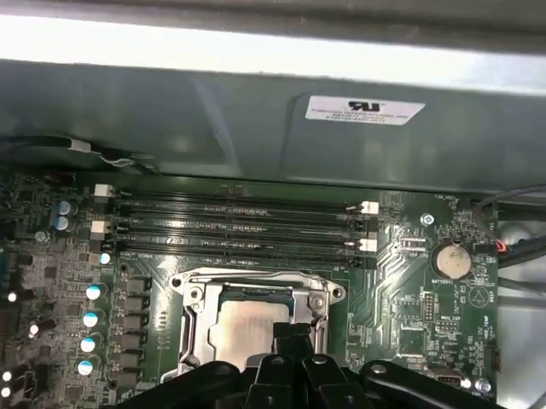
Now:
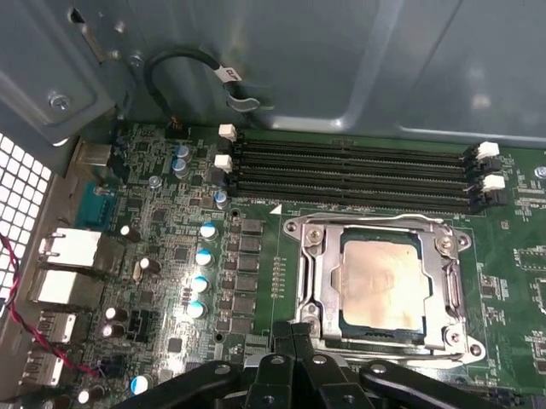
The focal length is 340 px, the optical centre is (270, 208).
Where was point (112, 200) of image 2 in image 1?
[2, 257]
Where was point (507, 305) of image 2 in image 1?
[368, 351]
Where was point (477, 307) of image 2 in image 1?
[341, 353]
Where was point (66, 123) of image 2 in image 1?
out of view
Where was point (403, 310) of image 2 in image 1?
hidden
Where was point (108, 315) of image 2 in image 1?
[5, 378]
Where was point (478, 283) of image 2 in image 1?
[346, 332]
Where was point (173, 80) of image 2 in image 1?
[30, 150]
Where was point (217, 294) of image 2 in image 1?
[109, 346]
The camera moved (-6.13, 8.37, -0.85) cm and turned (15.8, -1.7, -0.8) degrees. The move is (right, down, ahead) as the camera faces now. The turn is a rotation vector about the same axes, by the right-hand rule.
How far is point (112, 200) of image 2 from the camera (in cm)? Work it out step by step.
In image 1: (2, 257)
Lens distortion: small
With the camera's turn undone = (2, 257) rotated by (-15.8, 1.7, 0.8) degrees = (-4, 353)
Parallax in y = 353 - 200 = 153 px
Pixels from centre = 353 - 208 = 145 px
Depth = (focal length * move down - pixels from centre * move ahead) / parallax = (340 * 8.37 - 145 * (-0.85)) / 153 = (2845.8 - (-123.25)) / 153 = 2969.05 / 153 = 19.4 cm
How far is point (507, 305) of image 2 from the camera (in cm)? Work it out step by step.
In image 1: (368, 351)
Lens distortion: small
With the camera's turn undone = (368, 351) rotated by (-15.8, 1.7, 0.8) degrees = (395, 484)
Parallax in y = 484 - 305 = 179 px
Pixels from centre = 484 - 208 = 276 px
Depth = (focal length * move down - pixels from centre * move ahead) / parallax = (340 * 8.37 - 276 * (-0.85)) / 179 = (2845.8 - (-234.6)) / 179 = 3080.4 / 179 = 17.2 cm
